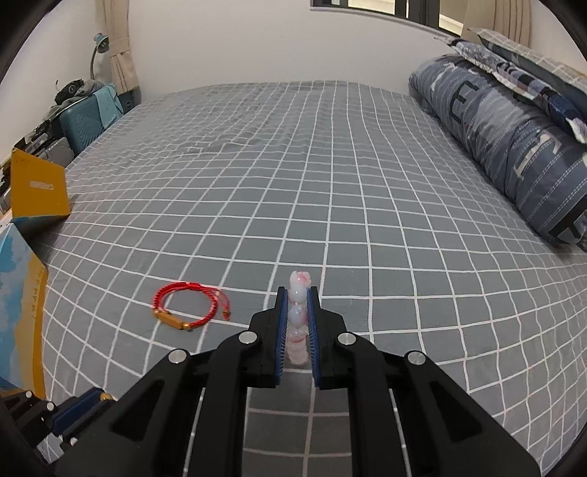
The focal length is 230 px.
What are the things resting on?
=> A dark grey checked bed cover
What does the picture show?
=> A gripper reaches over a bed with a grey grid-patterned cover, where a red braided cord with a gold-coloured piece lies near a pink-and-white item at the gripper's tips, with patterned bedding at the right.
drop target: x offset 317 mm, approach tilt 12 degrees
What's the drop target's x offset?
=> 317 mm
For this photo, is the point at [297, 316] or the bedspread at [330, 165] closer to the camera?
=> The point at [297, 316].
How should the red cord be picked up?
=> Pinch the cord gently and lift it slowly so it doesn't snag or slip.
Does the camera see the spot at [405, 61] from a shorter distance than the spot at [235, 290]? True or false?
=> False.
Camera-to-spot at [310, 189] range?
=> 34.6 centimeters.
